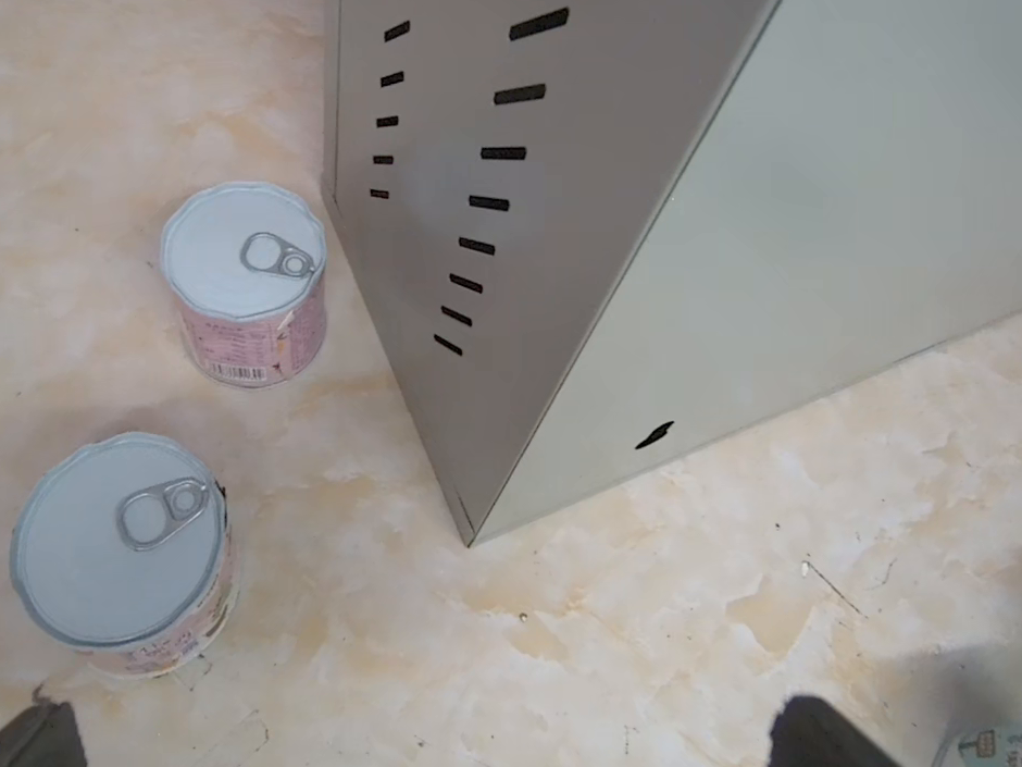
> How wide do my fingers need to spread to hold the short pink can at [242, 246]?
approximately 7 cm
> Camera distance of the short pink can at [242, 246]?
approximately 34 cm
